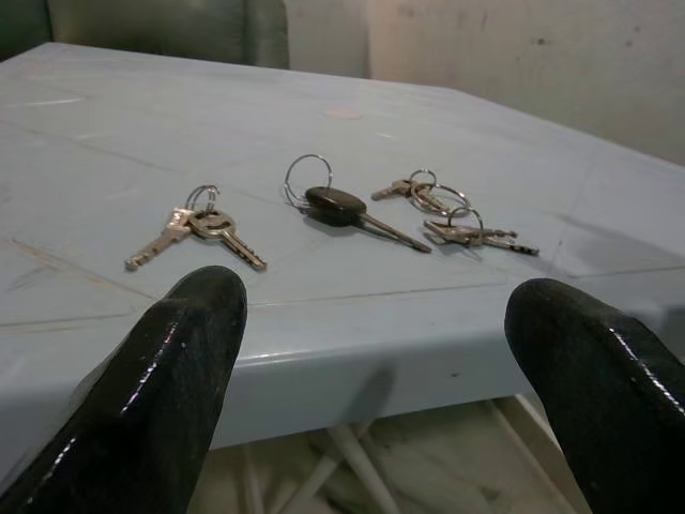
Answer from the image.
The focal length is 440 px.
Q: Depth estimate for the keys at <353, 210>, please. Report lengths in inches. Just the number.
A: 9.8
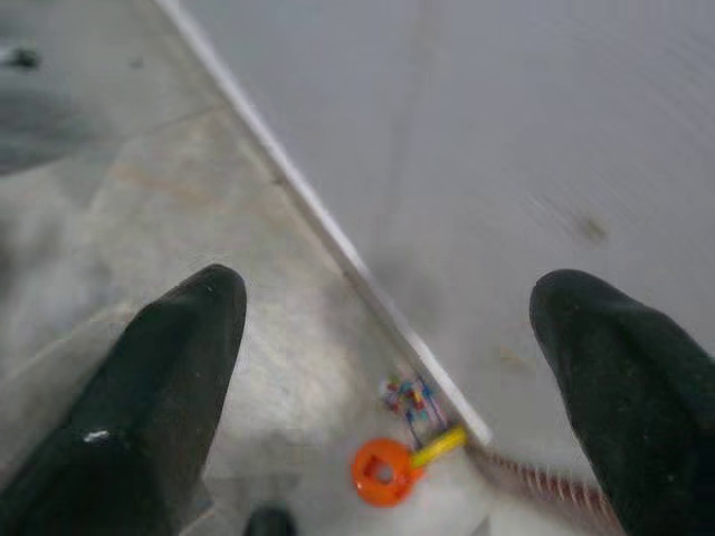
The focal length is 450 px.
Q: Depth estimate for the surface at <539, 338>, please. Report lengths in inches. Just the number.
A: 4.0
